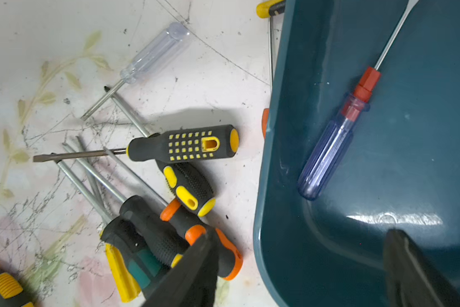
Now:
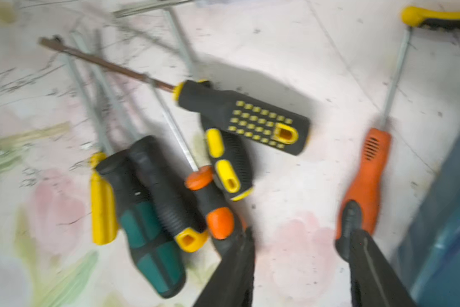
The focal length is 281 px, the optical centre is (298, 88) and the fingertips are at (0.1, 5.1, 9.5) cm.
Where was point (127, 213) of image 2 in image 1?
[131, 263]
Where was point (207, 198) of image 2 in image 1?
[179, 222]
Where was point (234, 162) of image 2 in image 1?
[188, 184]
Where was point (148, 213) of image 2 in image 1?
[147, 257]
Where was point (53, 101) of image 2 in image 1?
[69, 204]
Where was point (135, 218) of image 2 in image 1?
[138, 264]
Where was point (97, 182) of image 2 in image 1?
[110, 250]
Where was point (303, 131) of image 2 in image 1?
[224, 136]
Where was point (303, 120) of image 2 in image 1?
[224, 128]
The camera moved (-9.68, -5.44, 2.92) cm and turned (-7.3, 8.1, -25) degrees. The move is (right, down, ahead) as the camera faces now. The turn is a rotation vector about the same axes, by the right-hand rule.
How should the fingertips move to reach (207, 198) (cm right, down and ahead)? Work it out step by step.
Same point in image 1: (179, 222)
Lens distortion: small
With the camera's turn undone = (179, 222) rotated by (7.3, -8.1, 25) degrees = (95, 118)
Parallax in x = 95 - 207 = -112 px
Pixels from centre = 95 - 298 = -203 px
Depth = (focal length · move right - pixels from centre · move ahead) / parallax = (281 · (-9.68) - (-203) · 2.92) / (-112) = (-2720.08 - (-592.76)) / (-112) = -2127.32 / (-112) = 19.0 cm
Right of the camera ≈ -6.1 cm
Down from the camera ≈ 6.9 cm
Offset = (right, down, depth) - fingertips = (-6.1, 6.9, 19.0) - (0.1, 5.1, 9.5) = (-6.2, 1.8, 9.5) cm
Between the fingers? no
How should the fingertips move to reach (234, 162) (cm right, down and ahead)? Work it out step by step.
Same point in image 1: (188, 184)
Lens distortion: small
With the camera's turn undone = (188, 184) rotated by (7.3, -8.1, 25) degrees = (119, 86)
Parallax in x = 119 - 234 = -115 px
Pixels from centre = 119 - 298 = -179 px
Depth = (focal length · move right - pixels from centre · move ahead) / parallax = (281 · (-9.68) - (-179) · 2.92) / (-115) = (-2720.08 - (-522.68)) / (-115) = -2197.4 / (-115) = 19.1 cm
Right of the camera ≈ -4.4 cm
Down from the camera ≈ 4.7 cm
Offset = (right, down, depth) - fingertips = (-4.4, 4.7, 19.1) - (0.1, 5.1, 9.5) = (-4.5, -0.4, 9.6) cm
Between the fingers? no
